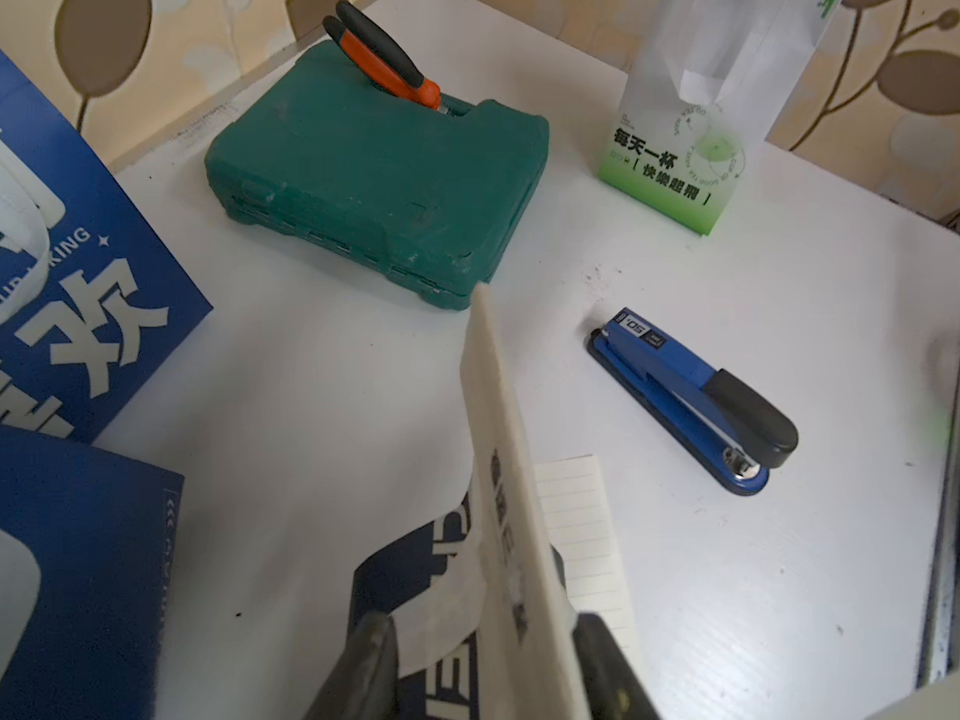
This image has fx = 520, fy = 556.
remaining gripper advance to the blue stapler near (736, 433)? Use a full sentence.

The remaining forward travel before the fingers are even with the blue stapler near (736, 433) is 8.8 in.

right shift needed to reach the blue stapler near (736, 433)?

yes

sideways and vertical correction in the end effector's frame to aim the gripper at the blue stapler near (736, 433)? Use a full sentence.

It's 6.7 in to the right and 4.7 in down in the gripper's frame.

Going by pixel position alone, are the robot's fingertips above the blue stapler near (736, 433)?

No.

